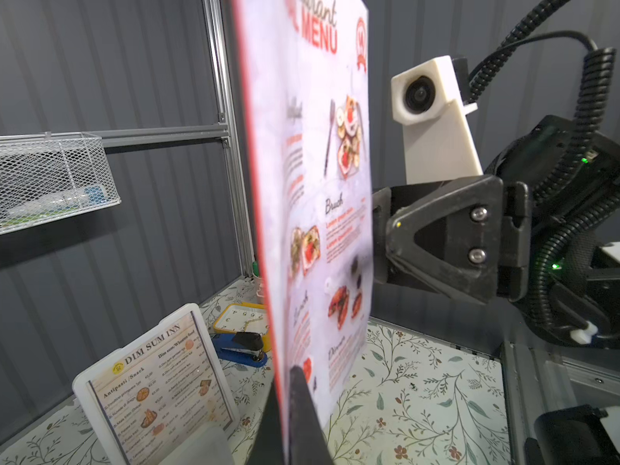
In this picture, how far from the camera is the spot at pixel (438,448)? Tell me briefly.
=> It's 16.3 inches away.
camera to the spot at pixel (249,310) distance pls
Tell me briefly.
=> 26.0 inches, roughly.
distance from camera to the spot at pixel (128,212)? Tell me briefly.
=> The spot at pixel (128,212) sits about 22.0 inches away.
